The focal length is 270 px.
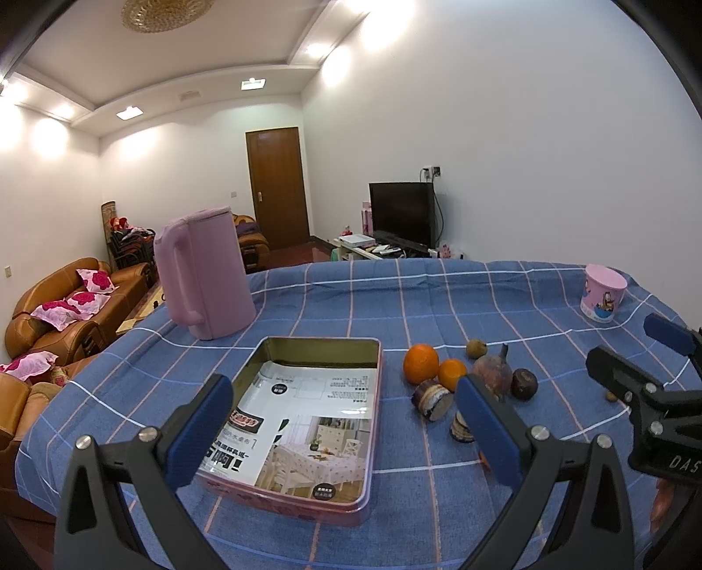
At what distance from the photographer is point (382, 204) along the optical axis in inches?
81.14

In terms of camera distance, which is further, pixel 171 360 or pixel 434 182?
pixel 434 182

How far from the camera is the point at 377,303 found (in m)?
0.47

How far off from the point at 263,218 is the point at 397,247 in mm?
2882

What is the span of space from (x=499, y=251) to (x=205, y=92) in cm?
425.6

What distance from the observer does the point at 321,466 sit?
205 mm

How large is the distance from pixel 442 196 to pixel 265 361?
1.69 metres

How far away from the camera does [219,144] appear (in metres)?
3.38

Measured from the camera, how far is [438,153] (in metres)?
1.52

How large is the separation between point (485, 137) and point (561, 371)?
1413mm

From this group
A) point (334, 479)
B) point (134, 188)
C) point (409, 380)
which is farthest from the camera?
point (134, 188)

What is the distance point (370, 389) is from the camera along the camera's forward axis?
0.962 ft

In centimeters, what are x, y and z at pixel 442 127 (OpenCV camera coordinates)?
(64.2, -112.0, 139.8)

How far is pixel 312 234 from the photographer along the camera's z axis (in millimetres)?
4584

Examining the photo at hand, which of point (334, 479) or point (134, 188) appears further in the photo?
point (134, 188)

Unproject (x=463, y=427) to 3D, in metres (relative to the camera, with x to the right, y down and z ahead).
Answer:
(0.107, 0.114, 0.202)

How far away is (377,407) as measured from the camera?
218 millimetres

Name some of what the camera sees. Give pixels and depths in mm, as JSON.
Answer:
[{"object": "open pink tin tray", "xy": [375, 421], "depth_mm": 202}, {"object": "printed sheet", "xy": [303, 421], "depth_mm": 256}]
